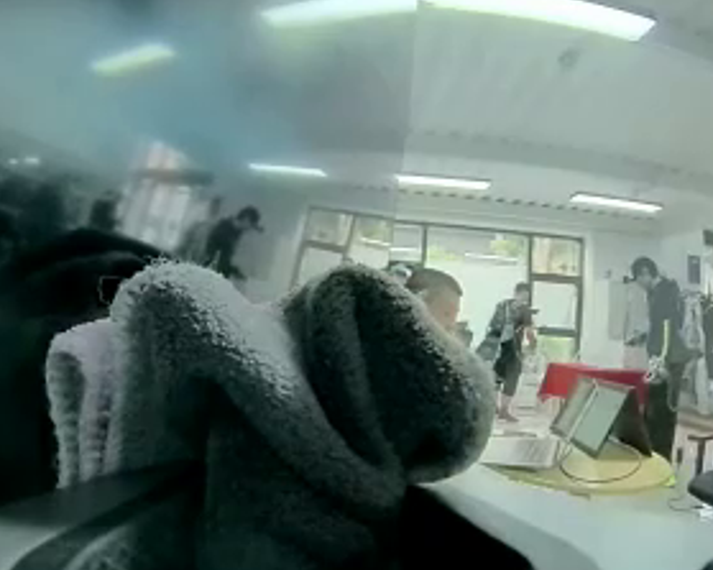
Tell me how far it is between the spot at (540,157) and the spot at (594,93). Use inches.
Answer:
41.6in
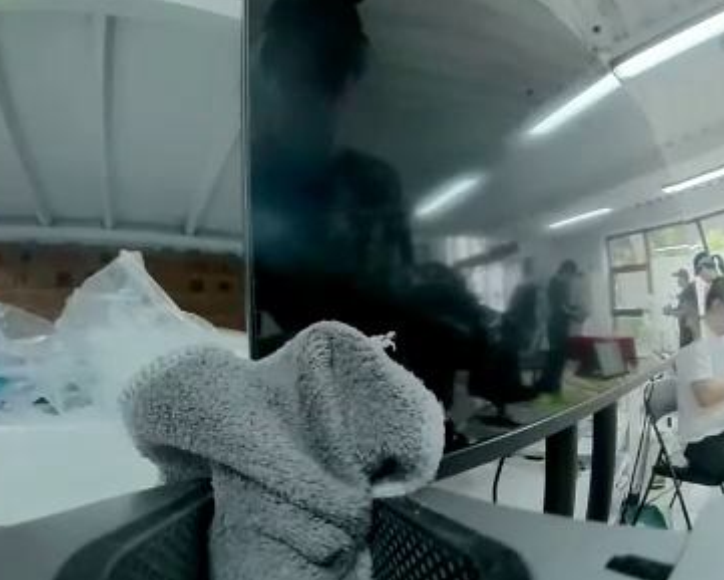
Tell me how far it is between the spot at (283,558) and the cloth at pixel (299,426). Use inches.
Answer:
1.5in
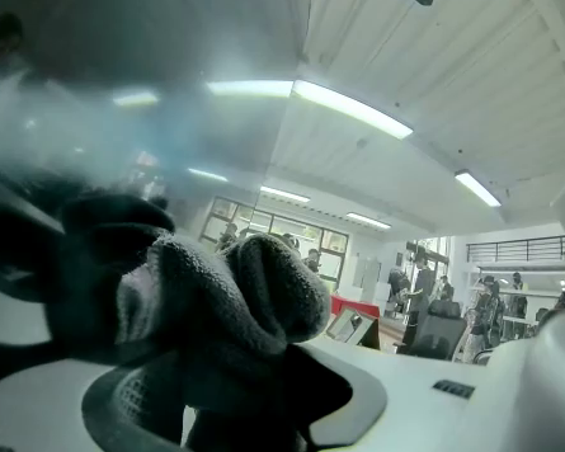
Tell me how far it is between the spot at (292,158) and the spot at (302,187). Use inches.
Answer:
29.6in
